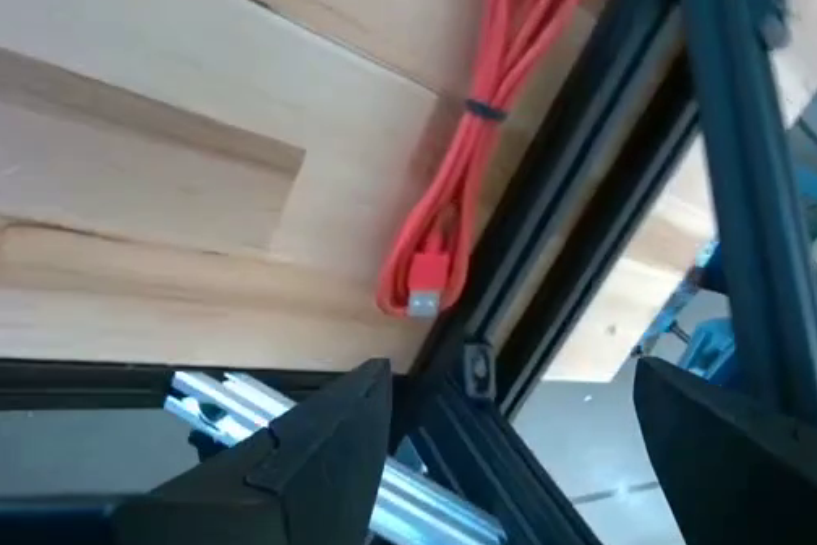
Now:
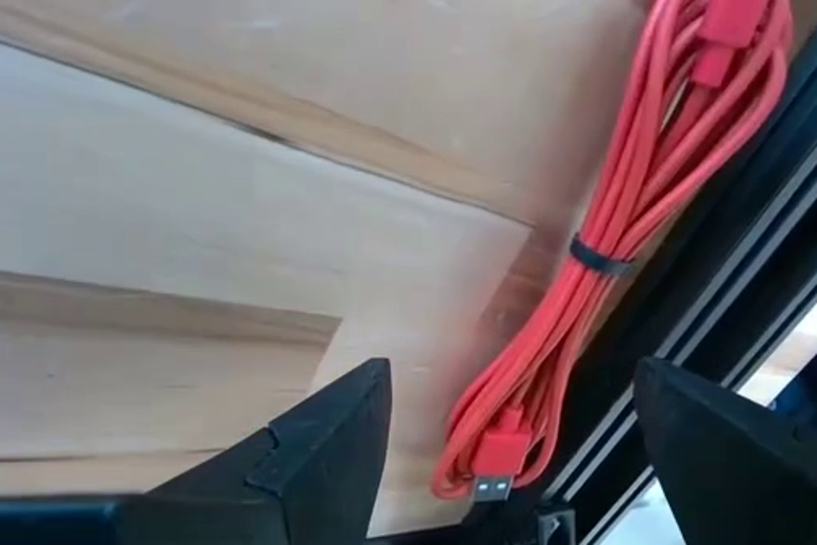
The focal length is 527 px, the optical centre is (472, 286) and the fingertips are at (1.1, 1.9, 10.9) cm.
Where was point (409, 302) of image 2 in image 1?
[353, 145]
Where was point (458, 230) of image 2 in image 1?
[385, 88]
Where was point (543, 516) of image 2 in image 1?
[468, 345]
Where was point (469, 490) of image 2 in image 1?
[406, 309]
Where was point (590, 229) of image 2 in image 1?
[474, 85]
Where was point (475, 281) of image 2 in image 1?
[401, 134]
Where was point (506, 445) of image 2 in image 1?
[431, 264]
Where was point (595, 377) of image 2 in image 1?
[499, 228]
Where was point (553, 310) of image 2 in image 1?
[455, 151]
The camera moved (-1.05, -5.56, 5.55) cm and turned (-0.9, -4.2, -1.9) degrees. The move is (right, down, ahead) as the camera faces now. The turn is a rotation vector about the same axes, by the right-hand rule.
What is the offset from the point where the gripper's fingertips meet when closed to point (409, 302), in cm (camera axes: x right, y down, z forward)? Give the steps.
Same point in image 1: (353, 145)
Lens distortion: small
Without the rotation = (353, 145) rotated by (0.9, 4.2, 1.9) degrees = (397, 135)
Disparity in y = 135 - 302 = -167 px
Pixels from centre = 135 - 286 = -151 px
Depth = (focal length · move down - pixels from centre · move ahead) / disparity = (527 · (-5.56) - (-151) · 5.55) / (-167) = (-2930.12 - (-838.05)) / (-167) = -2092.07 / (-167) = 12.5 cm
Right of the camera = (x - centre x) · depth / focal length = (409 - 472) · 12.5 / 527 = -1.5 cm
Down from the camera = (y - centre y) · depth / focal length = (302 - 286) · 12.5 / 527 = 0.4 cm
From the fingertips = (right, down, depth) - fingertips = (-1.5, 0.4, 12.5) - (1.1, 1.9, 10.9) = (-2.6, -1.5, 1.6) cm
Between the fingers? no
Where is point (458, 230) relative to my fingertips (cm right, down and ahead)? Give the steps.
Same point in image 1: (385, 88)
Lens distortion: small
Without the rotation = (385, 88) rotated by (0.9, 4.2, 1.9) degrees = (431, 78)
Disparity in y = 78 - 230 = -152 px
Pixels from centre = 78 - 286 = -208 px
Depth = (focal length · move down - pixels from centre · move ahead) / disparity = (527 · (-5.56) - (-208) · 5.55) / (-152) = (-2930.12 - (-1154.4)) / (-152) = -1775.72 / (-152) = 11.7 cm
Right of the camera = (x - centre x) · depth / focal length = (458 - 472) · 11.7 / 527 = -0.3 cm
Down from the camera = (y - centre y) · depth / focal length = (230 - 286) · 11.7 / 527 = -1.2 cm
From the fingertips = (right, down, depth) - fingertips = (-0.3, -1.2, 11.7) - (1.1, 1.9, 10.9) = (-1.4, -3.1, 0.8) cm
Between the fingers? no
